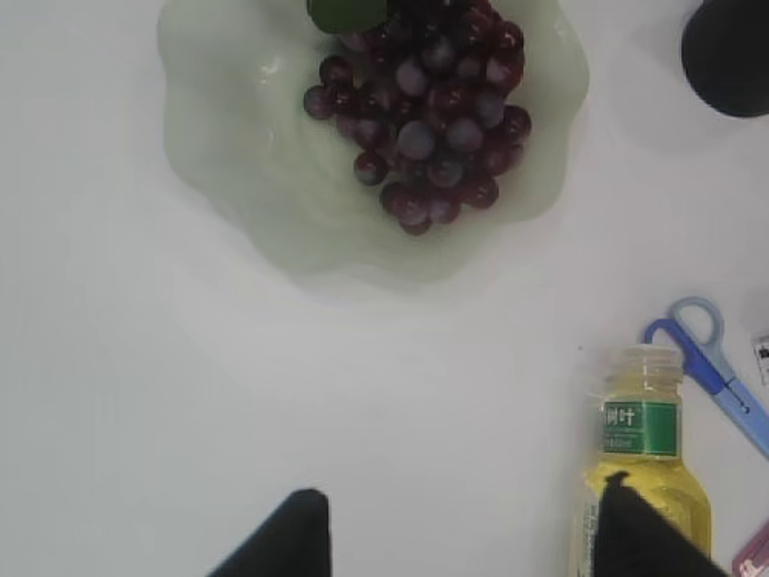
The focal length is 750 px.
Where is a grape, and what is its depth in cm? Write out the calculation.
Pixel: (416, 141)
Opposite edges: (402, 128), (428, 154)
Apparent size = sqrt((428 - 402)^2 + (154 - 128)^2) = 37 px
Real size ≈ 1.8 cm
Depth = focal length * real size / apparent size = 750 * 1.8 / 37 = 36.5 cm
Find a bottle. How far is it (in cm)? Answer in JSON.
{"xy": [642, 402], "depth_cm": 39.4}
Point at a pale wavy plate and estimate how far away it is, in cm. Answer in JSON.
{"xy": [240, 57], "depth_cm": 41.9}
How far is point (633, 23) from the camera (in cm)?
47.0
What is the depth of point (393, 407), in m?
0.43
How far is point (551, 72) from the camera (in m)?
0.41
